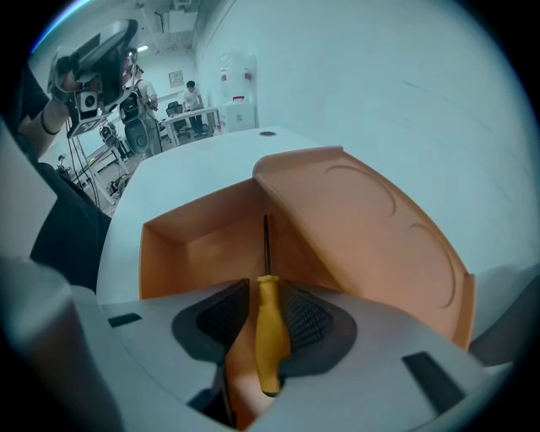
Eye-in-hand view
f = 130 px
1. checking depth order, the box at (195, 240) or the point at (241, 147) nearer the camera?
the box at (195, 240)
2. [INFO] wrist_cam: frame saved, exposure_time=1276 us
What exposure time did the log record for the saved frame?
1276 us
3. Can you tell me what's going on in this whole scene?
A gripper is holding a yellow-handled tool with a thin dark shaft, like a screwdriver, over an open orange container on a white table. Behind it is a bright, white-walled room with people and equipment, and someone at the left is holding up a dark device.
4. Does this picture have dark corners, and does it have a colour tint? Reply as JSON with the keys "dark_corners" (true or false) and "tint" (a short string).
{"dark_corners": true, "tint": "bluish-green"}
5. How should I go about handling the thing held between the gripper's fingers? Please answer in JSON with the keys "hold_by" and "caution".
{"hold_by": "the yellow handle", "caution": "keep the thin metal tip pointed away from people"}
